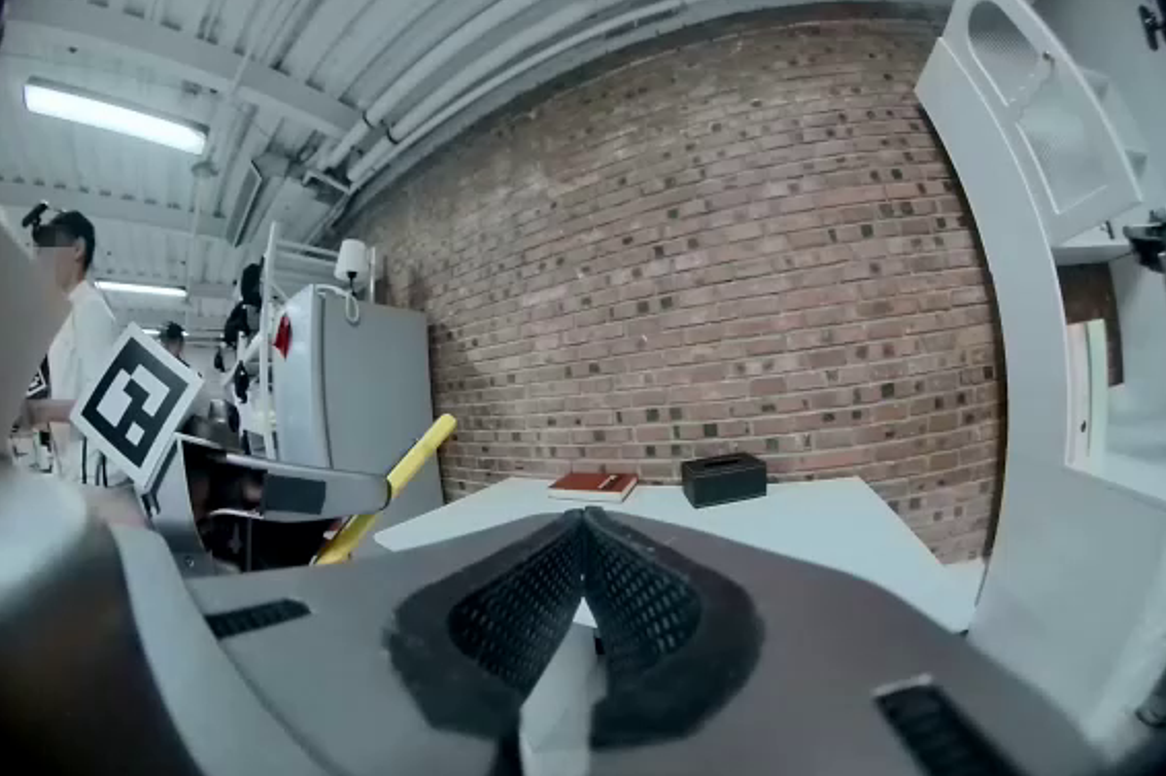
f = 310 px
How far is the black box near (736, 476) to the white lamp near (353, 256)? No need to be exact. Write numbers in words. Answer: One hundred seventy-three centimetres.
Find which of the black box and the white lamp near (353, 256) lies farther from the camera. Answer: The white lamp.
